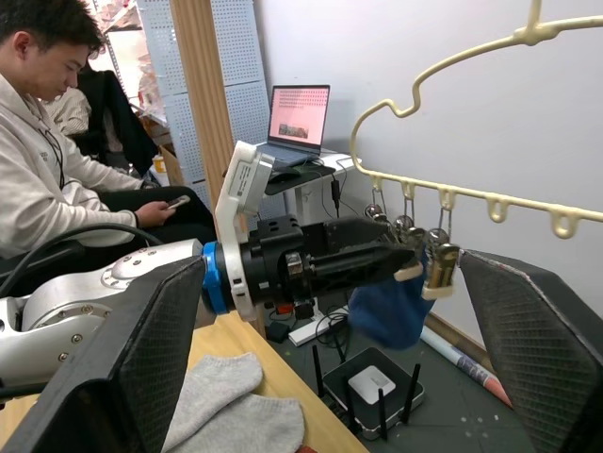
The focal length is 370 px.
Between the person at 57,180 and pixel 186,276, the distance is 0.981 m.
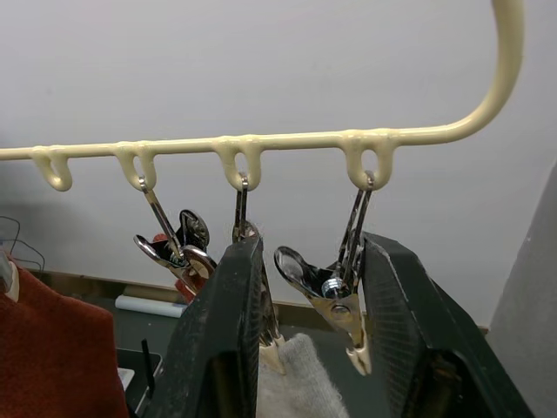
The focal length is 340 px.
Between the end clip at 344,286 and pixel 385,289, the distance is 0.034 m.
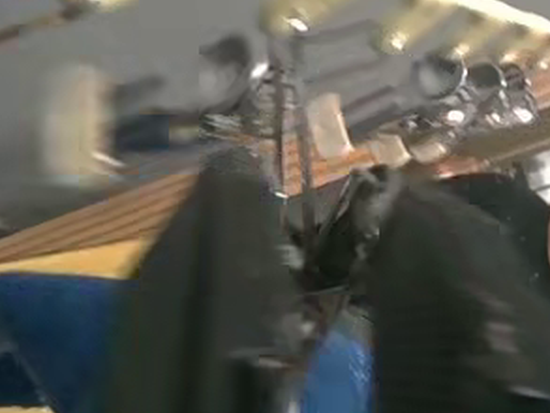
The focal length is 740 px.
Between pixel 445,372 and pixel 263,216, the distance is 0.026 m.
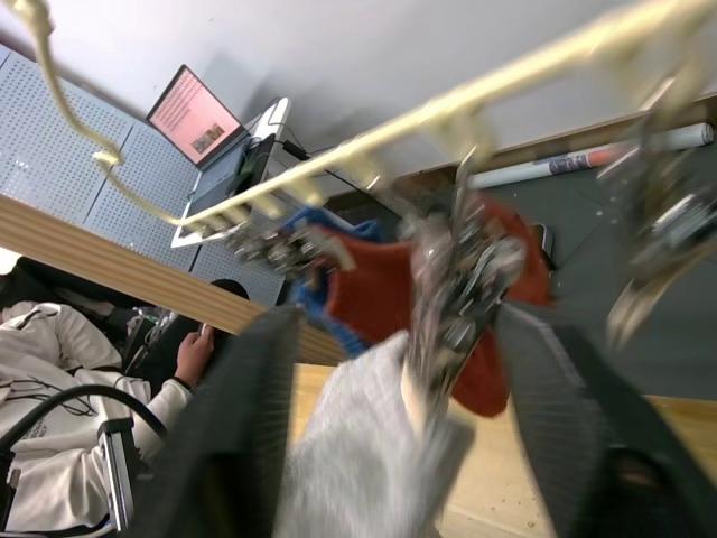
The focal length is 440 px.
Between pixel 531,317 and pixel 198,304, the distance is 0.607 m.
